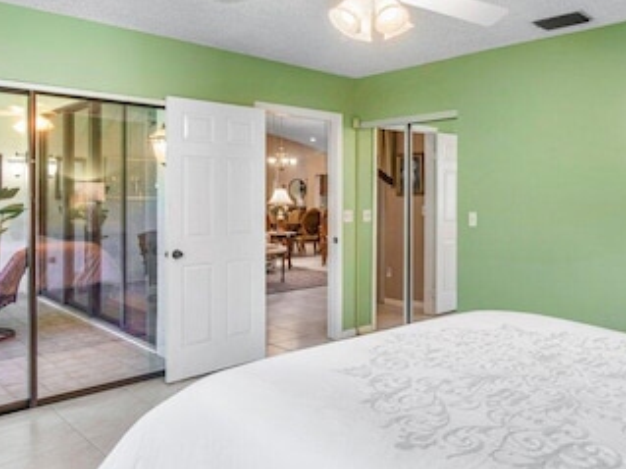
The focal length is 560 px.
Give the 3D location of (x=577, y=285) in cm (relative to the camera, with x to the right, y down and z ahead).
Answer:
(179, 34, 356)

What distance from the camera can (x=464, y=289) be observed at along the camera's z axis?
4.34 meters

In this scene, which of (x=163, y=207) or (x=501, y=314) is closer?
(x=501, y=314)

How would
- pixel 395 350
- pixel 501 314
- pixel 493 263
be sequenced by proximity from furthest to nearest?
pixel 493 263 → pixel 501 314 → pixel 395 350

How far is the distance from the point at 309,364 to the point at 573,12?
8.66 feet

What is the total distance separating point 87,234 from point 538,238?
3212mm

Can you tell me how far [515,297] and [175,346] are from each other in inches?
96.1

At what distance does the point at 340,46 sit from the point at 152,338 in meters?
2.60

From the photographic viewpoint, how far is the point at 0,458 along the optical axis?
307cm

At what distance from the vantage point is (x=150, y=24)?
12.3 ft

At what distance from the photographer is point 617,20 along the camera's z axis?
3224 mm

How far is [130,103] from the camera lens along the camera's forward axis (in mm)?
4044

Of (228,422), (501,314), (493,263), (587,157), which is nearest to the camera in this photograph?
(228,422)

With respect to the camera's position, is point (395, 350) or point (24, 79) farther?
point (24, 79)

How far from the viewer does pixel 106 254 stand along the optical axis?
4.36 meters

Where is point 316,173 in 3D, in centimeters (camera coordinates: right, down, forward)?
(15, -135, 1231)

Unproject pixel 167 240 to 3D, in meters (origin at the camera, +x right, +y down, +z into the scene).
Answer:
(-0.98, 0.03, 4.04)

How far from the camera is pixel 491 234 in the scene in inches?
162

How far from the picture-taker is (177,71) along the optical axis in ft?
13.5

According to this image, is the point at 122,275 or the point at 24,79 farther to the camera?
the point at 122,275

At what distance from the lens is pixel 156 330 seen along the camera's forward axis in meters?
4.39

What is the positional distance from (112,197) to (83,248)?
0.41 metres

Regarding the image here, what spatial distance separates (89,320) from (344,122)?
2.65m
